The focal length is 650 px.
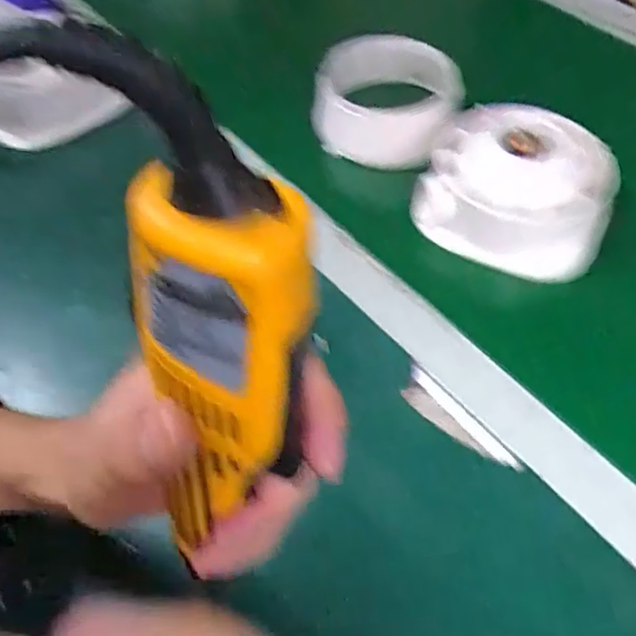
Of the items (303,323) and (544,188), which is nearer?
(303,323)

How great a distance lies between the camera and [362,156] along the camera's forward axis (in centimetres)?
58.8

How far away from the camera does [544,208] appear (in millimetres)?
458

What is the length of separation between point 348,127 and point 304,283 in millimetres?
471

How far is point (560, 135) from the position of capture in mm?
484

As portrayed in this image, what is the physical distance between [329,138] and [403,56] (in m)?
0.107

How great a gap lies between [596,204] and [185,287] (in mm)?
394

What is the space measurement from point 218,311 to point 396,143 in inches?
18.18

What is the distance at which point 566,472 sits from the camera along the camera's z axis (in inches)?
15.09

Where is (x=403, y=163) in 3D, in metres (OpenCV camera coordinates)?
(0.075, -0.136, 0.568)

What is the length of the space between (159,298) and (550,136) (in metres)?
0.421

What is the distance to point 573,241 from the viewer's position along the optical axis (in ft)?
1.550

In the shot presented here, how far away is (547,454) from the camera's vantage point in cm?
39.2

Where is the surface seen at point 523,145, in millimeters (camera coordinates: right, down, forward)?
(152, -128, 477)

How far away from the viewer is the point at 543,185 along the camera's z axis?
1.505 ft

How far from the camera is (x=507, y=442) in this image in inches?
15.71

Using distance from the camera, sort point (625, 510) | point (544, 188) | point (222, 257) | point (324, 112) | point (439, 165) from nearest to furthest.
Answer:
1. point (222, 257)
2. point (625, 510)
3. point (544, 188)
4. point (439, 165)
5. point (324, 112)

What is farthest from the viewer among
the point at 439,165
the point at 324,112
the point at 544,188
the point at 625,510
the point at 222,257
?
the point at 324,112

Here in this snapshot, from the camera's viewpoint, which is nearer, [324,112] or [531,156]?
[531,156]

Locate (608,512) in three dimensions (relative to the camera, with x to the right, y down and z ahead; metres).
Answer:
(0.166, 0.111, 0.367)

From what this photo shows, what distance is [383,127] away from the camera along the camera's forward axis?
22.15 inches

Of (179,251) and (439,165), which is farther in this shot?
(439,165)

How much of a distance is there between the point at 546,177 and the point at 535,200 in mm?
20
